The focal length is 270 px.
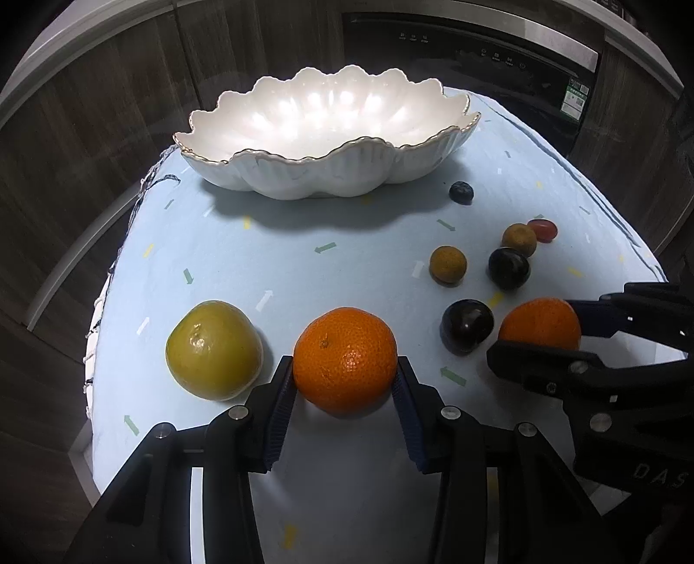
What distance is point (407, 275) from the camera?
0.163 metres

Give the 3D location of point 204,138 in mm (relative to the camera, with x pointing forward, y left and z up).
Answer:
(210, 141, 160)

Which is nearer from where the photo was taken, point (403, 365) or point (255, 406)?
point (255, 406)

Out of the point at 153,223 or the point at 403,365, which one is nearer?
the point at 403,365

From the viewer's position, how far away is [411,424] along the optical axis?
81 mm

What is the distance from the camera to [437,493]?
0.094 m

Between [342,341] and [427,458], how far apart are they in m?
0.055

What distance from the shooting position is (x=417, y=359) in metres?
0.133

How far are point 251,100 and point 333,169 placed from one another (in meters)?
0.238

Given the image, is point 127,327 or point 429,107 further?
point 429,107

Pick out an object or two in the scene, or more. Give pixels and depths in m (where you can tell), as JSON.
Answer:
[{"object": "green-yellow fruit", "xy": [214, 349], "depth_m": 0.100}, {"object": "scalloped white bowl", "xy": [243, 176], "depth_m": 0.147}, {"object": "black appliance panel", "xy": [469, 48]}]

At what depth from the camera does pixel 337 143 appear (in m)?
0.249

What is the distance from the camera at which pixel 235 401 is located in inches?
4.92

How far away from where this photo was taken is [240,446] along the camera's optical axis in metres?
0.063

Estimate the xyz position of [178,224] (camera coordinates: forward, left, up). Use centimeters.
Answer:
(20.3, 14.9, 6.4)

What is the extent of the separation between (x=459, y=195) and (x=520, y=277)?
0.091 metres

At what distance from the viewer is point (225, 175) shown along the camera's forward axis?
0.157m

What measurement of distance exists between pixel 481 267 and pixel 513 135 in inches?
11.25
